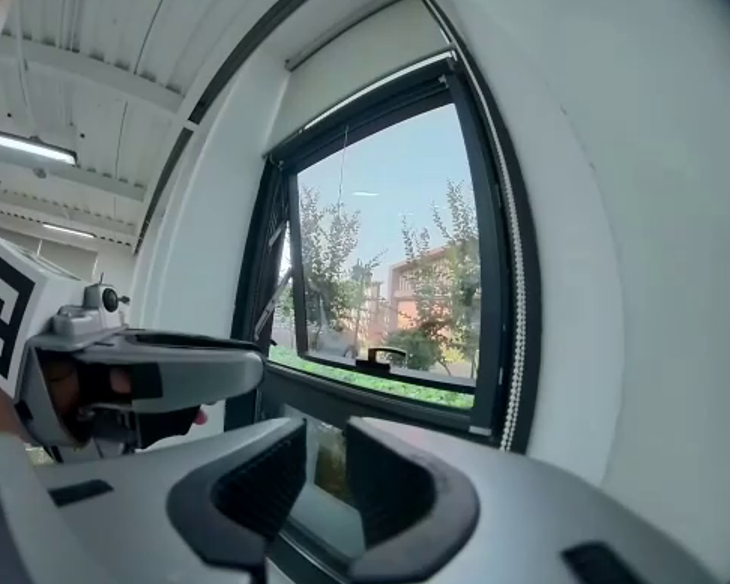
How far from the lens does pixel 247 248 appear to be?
71.6 cm

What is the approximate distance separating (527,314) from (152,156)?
126.14 inches

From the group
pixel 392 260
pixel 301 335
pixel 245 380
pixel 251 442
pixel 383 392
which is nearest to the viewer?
pixel 251 442

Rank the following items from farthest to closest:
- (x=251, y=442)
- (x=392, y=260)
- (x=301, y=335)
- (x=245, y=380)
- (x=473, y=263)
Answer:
(x=301, y=335) > (x=392, y=260) > (x=473, y=263) > (x=245, y=380) > (x=251, y=442)

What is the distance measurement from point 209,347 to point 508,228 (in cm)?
38.2

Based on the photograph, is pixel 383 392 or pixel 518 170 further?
pixel 383 392

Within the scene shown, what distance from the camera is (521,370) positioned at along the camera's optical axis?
25.3 cm

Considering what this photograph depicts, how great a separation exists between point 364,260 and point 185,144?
2192 mm

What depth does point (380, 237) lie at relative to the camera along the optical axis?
0.68 meters

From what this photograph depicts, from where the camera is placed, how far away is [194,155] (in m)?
1.25

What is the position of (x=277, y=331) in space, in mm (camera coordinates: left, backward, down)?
(331, -804, 147)

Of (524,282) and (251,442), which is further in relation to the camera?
(524,282)

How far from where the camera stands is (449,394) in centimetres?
55.2

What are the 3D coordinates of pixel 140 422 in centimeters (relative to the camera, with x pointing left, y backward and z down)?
(14.3, -9.0, 8.5)

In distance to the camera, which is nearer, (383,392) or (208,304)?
(383,392)

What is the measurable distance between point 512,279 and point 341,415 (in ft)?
1.28

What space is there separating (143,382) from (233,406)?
2.379 ft

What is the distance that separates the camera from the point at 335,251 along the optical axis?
2.530ft

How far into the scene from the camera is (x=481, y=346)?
1.046 feet

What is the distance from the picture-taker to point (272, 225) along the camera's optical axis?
2.572ft

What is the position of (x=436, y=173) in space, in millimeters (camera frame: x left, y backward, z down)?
(-200, -586, -322)

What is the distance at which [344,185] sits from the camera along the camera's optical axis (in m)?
0.75

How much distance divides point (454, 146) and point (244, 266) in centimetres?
73.6
